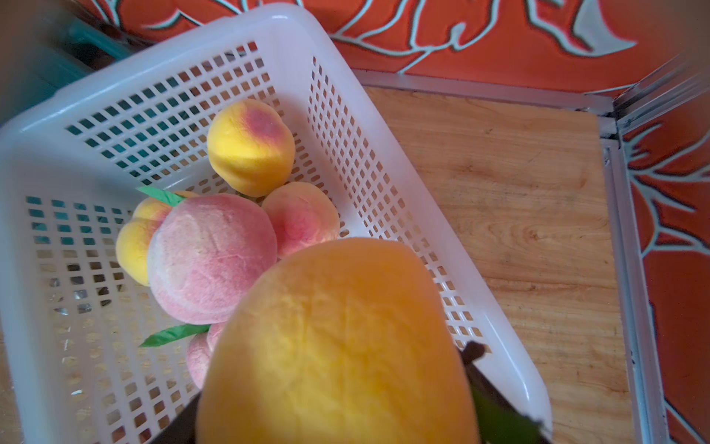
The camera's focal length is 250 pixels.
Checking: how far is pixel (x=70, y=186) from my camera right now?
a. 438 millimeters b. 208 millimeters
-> b
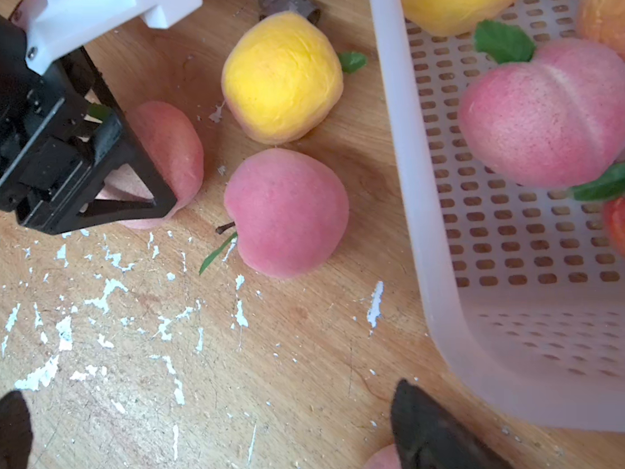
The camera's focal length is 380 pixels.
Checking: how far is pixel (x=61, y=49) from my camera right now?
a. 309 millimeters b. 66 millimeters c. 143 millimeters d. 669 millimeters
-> c
